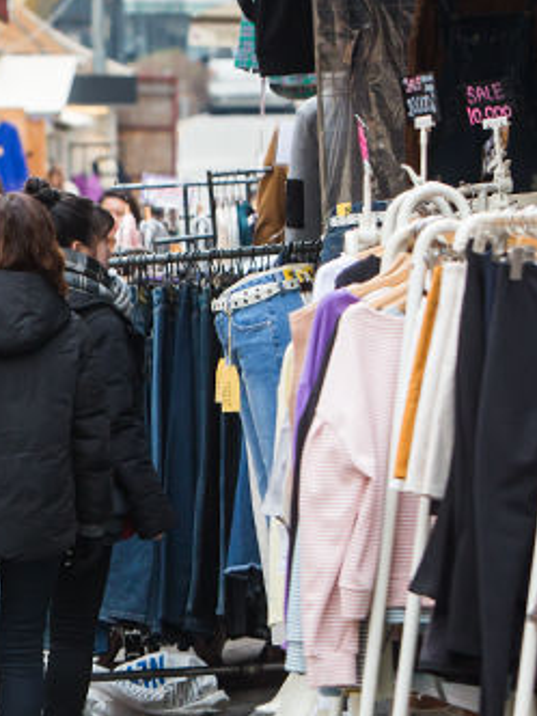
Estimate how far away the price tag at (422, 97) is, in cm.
1618.7
